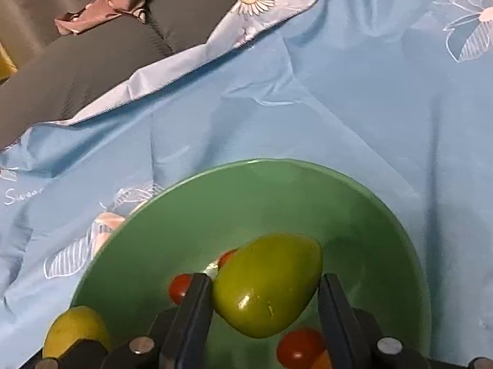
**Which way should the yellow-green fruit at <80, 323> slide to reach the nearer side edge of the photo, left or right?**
Left

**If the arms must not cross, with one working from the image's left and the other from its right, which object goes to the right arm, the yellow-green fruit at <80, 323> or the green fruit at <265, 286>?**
The green fruit

